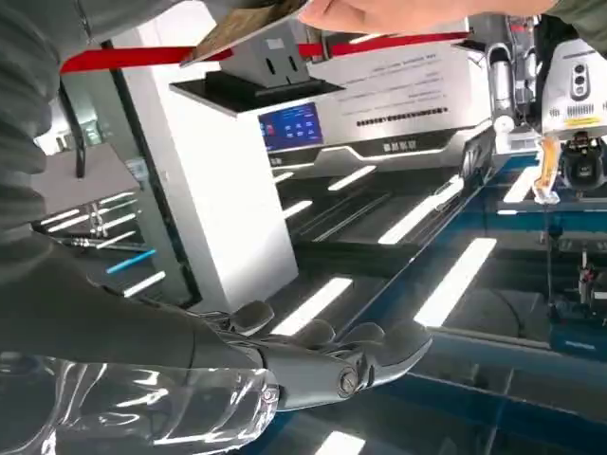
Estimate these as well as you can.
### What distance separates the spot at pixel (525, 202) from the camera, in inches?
Maybe 142.9 in.

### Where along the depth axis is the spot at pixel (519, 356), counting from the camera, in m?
Approximately 2.053 m.

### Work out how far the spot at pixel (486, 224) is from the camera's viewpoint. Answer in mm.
About 3850 mm from the camera.

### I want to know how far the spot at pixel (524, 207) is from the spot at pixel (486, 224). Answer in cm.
I get 37.4 cm.

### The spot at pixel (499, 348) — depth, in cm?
Estimated at 210.4 cm.

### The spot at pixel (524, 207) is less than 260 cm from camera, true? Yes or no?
no

